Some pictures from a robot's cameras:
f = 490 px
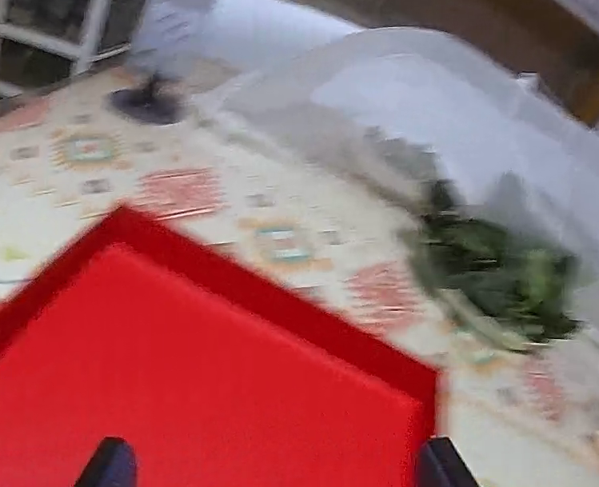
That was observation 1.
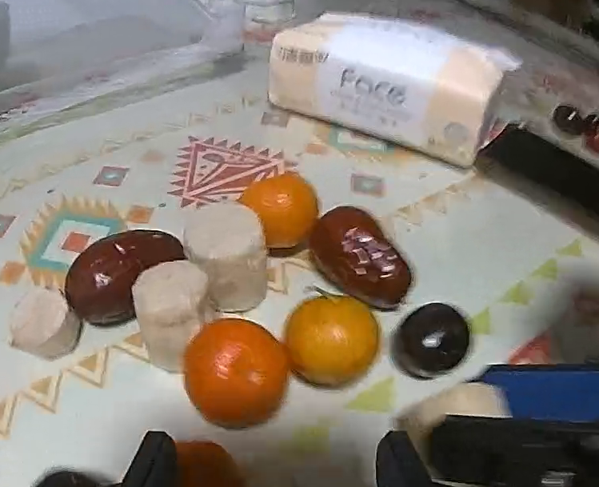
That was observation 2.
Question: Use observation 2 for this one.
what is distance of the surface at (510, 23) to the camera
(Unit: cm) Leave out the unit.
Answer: 60.2

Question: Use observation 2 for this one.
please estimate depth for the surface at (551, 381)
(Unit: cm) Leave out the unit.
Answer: 13.8

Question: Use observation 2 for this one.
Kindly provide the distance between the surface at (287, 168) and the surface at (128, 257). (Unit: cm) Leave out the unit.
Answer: 12.1

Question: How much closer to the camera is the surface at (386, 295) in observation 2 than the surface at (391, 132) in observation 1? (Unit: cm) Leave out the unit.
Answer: 40.9

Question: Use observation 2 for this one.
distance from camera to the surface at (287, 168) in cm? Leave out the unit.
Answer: 27.5

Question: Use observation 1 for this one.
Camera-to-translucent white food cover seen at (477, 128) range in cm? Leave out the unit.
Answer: 60.0

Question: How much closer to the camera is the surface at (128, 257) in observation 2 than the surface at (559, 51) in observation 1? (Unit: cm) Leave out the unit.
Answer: 117.4

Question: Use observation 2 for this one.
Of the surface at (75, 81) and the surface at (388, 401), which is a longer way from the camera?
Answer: surface at (75, 81)

